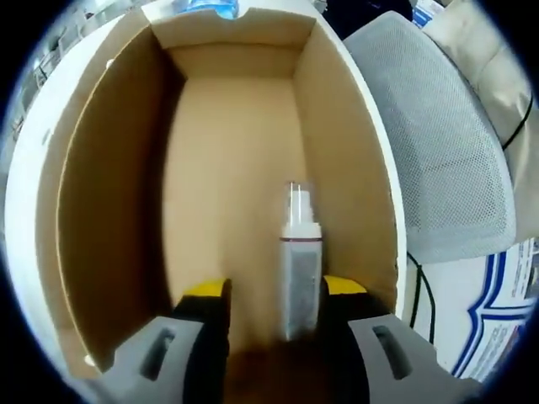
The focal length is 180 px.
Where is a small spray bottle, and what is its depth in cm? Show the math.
Position in the image: (300, 269)
Opposite edges: (280, 261), (322, 261)
Size in the image = 322 − 280 = 42 px
True size ≈ 2.8 cm
Distance = focal length × true size / size in the image = 180 × 2.8 / 42 = 12.0 cm
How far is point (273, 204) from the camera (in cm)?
14.3
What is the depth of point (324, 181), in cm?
12.5
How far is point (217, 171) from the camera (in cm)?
13.8
